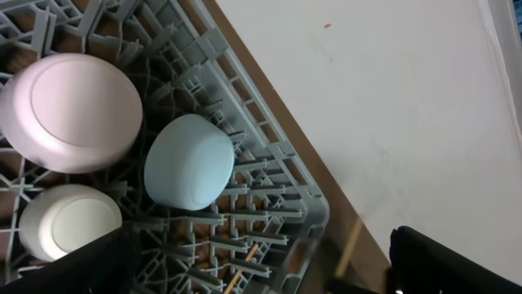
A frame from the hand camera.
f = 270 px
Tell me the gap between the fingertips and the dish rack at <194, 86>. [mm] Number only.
357
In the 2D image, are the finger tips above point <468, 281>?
yes
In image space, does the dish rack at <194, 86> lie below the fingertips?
no
